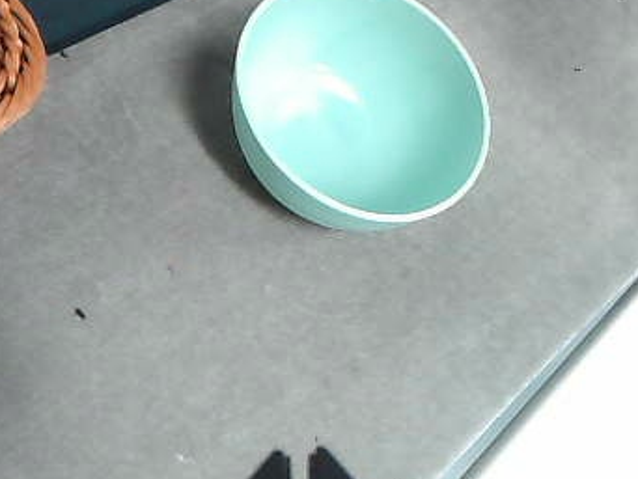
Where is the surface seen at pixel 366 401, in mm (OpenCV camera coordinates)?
(21, 73, 378)

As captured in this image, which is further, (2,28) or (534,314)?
(534,314)

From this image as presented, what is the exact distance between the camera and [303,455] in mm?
358

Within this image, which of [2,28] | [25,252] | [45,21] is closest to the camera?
[2,28]

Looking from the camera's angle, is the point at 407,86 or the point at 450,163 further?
the point at 407,86

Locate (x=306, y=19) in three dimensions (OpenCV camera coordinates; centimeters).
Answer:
(-0.6, -10.3, 40.0)

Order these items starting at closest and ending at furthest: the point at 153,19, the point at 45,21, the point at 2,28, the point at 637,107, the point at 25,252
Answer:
the point at 2,28 → the point at 25,252 → the point at 45,21 → the point at 153,19 → the point at 637,107

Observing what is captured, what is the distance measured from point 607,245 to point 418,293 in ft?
0.400

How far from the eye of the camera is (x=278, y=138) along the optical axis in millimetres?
410

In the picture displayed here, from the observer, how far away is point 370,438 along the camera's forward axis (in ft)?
1.221

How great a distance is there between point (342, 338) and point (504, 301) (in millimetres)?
93

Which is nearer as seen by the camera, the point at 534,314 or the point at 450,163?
the point at 450,163

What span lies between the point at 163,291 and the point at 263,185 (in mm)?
74

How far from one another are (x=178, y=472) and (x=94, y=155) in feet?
0.468

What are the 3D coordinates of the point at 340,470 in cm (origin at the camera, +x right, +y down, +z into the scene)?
(0.3, 3.1, 11.4)

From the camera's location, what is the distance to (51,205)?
14.09 inches

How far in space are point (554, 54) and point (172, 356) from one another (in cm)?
29.4

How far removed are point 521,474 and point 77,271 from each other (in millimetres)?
221

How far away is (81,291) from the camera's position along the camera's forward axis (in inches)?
13.74

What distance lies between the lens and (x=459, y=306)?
1.362 feet

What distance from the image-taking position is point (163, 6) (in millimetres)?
416

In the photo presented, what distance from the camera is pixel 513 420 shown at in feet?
1.332

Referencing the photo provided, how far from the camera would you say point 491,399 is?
40.1cm
